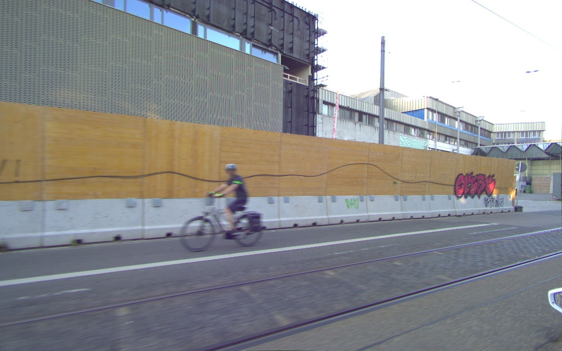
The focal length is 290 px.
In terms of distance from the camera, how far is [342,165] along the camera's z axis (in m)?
10.8

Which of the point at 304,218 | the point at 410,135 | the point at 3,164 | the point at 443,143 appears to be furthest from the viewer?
the point at 443,143

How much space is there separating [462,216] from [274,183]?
960 centimetres

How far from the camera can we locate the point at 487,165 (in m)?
16.0

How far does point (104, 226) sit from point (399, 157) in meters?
11.0

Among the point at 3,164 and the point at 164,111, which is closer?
the point at 3,164

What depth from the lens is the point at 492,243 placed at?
23.2 ft

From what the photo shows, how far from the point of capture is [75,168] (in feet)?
21.9

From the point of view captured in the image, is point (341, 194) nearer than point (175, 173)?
No

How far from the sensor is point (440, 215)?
44.9 ft

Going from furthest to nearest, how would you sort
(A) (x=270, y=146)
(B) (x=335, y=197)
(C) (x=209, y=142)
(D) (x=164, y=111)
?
(D) (x=164, y=111)
(B) (x=335, y=197)
(A) (x=270, y=146)
(C) (x=209, y=142)

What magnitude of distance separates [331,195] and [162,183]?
574cm

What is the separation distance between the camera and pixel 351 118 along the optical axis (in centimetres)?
3825

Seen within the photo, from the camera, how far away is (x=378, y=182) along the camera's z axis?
11871 millimetres

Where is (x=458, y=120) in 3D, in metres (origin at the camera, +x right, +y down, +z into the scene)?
(37.03, -11.55, 60.97)

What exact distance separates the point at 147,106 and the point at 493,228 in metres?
21.8

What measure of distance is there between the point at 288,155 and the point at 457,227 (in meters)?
5.98

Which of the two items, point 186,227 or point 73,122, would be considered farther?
point 186,227

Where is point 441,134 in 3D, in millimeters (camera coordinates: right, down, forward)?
(30424, -8045, 55441)

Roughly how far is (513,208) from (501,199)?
1432 millimetres

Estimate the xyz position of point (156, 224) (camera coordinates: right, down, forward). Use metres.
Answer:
(-3.30, 1.18, 7.51)

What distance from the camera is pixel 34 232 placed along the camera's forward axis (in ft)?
20.6

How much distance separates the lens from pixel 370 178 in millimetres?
11637
